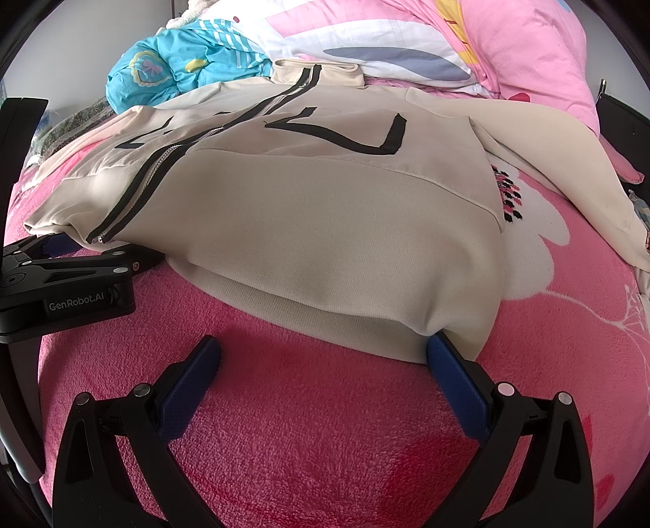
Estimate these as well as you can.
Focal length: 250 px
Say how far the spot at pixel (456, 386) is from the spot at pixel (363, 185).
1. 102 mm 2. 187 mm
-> 1
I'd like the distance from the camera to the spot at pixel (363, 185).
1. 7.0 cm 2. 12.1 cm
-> 2
